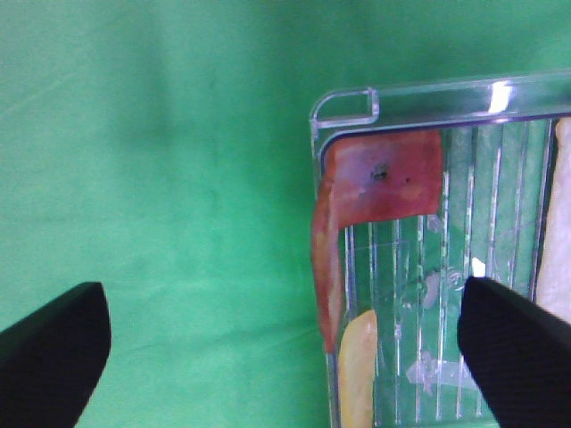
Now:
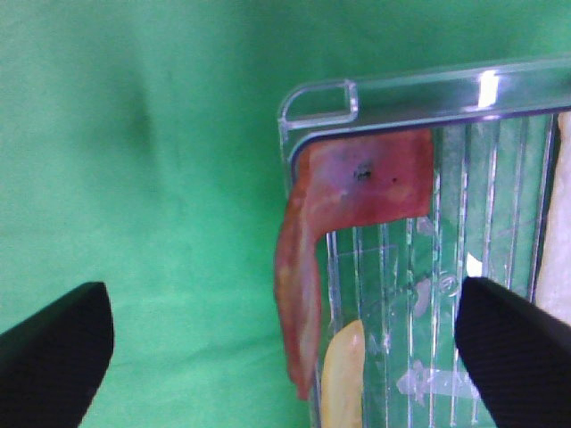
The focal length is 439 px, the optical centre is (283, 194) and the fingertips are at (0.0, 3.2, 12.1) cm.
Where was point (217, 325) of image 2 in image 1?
[242, 310]
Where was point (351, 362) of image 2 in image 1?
[364, 349]
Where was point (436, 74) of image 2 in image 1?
[448, 84]
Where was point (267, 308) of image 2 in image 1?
[288, 297]
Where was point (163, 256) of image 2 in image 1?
[198, 245]
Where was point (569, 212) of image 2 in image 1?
[566, 213]
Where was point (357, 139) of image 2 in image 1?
[375, 142]
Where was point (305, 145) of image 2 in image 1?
[333, 142]
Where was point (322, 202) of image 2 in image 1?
[343, 198]
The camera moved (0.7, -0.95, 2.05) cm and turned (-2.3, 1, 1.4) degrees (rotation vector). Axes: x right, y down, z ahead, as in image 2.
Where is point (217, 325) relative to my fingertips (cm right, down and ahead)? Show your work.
Match in image 1: (242, 310)
Lens distortion: small
Without the rotation = (242, 310) rotated by (2.3, -1, -1.4) degrees = (237, 293)
Parallax in y = 293 - 325 = -32 px
Pixels from centre = 293 - 194 = 99 px
Depth = (focal length * move down - pixels from centre * move ahead) / parallax = (439 * (-0.95) - 99 * 2.05) / (-32) = (-417.05 - 202.95) / (-32) = -620 / (-32) = 19.4 cm
Right of the camera = (x - centre x) * depth / focal length = (217 - 283) * 19.4 / 439 = -2.9 cm
Down from the camera = (y - centre y) * depth / focal length = (325 - 194) * 19.4 / 439 = 5.8 cm
From the fingertips = (right, down, depth) - fingertips = (-2.9, 5.8, 19.4) - (0.0, 3.2, 12.1) = (-2.9, 2.6, 7.3) cm
Between the fingers? no
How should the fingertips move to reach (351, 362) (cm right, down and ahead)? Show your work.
Match in image 1: (364, 349)
Lens distortion: small
Without the rotation = (364, 349) rotated by (2.3, -1, -1.4) degrees = (359, 327)
Parallax in y = 327 - 362 = -35 px
Pixels from centre = 327 - 194 = 133 px
Depth = (focal length * move down - pixels from centre * move ahead) / parallax = (439 * (-0.95) - 133 * 2.05) / (-35) = (-417.05 - 272.65) / (-35) = -689.7 / (-35) = 19.7 cm
Right of the camera = (x - centre x) * depth / focal length = (351 - 283) * 19.7 / 439 = 3.1 cm
Down from the camera = (y - centre y) * depth / focal length = (362 - 194) * 19.7 / 439 = 7.5 cm
From the fingertips = (right, down, depth) - fingertips = (3.1, 7.5, 19.7) - (0.0, 3.2, 12.1) = (3.1, 4.3, 7.6) cm
Between the fingers? no
